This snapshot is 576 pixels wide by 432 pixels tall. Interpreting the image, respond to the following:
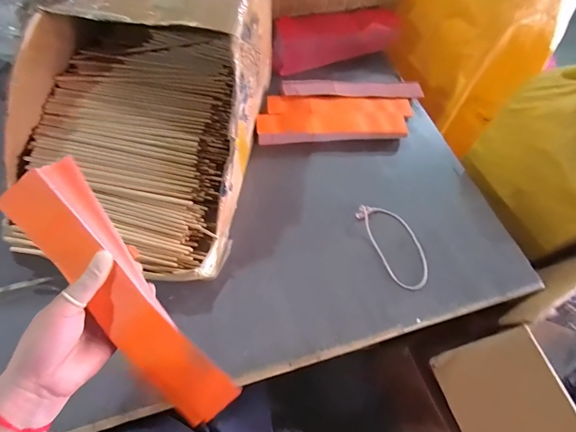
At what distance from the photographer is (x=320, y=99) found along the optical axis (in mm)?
639

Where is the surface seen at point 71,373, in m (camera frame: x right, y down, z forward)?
(-0.185, 0.134, 0.283)

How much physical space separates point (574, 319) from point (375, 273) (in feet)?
1.075

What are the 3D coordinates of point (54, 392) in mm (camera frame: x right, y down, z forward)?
(-192, 145, 272)

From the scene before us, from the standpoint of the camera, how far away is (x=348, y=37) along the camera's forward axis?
71.7cm

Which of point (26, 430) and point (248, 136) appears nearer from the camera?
point (26, 430)

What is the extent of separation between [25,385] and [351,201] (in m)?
0.478

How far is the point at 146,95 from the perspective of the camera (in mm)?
506

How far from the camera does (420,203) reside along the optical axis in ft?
1.969

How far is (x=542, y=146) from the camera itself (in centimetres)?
57.7

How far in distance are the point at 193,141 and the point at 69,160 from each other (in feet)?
0.658

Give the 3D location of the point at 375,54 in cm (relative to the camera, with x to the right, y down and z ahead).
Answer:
(19.8, -36.7, 73.9)

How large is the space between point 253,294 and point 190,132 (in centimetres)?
26.1

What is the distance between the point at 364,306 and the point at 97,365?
0.346 meters

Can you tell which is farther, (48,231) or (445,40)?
(445,40)

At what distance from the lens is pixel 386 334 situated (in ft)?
1.585

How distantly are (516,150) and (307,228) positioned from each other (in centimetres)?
41.5

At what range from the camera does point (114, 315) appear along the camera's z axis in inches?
11.93

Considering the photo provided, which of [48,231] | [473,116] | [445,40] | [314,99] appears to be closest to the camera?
[48,231]

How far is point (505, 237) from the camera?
57.3 cm

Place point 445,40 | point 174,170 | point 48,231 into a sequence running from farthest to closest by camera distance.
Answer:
1. point 445,40
2. point 174,170
3. point 48,231

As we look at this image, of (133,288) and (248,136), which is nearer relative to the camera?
(133,288)

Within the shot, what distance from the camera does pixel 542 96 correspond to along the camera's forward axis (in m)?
0.553
